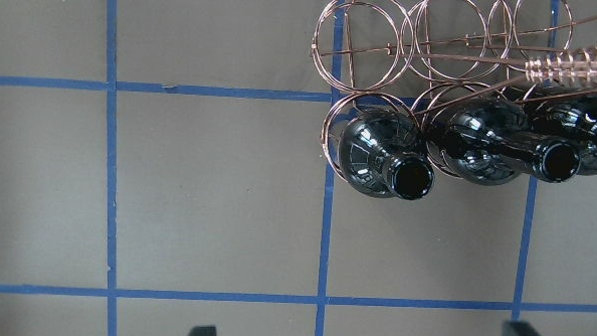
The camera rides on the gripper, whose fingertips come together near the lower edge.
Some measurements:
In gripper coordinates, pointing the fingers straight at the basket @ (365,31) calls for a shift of 34 millimeters to the right and 166 millimeters up.
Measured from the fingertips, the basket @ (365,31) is 399 millimeters away.
